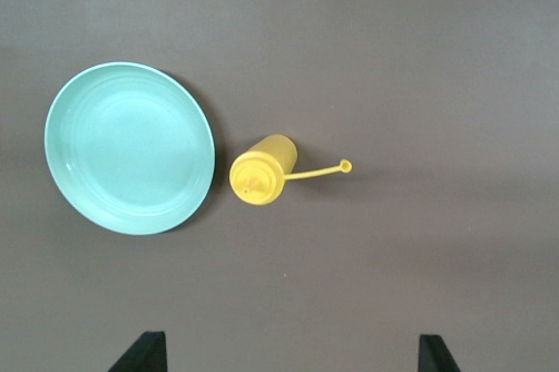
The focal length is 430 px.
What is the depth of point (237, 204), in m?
0.526
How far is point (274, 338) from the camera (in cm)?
56.8
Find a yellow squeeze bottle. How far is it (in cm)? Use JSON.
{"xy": [261, 170], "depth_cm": 36.0}
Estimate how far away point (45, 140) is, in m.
0.489
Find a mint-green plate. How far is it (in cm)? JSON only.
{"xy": [129, 150], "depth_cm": 51.2}
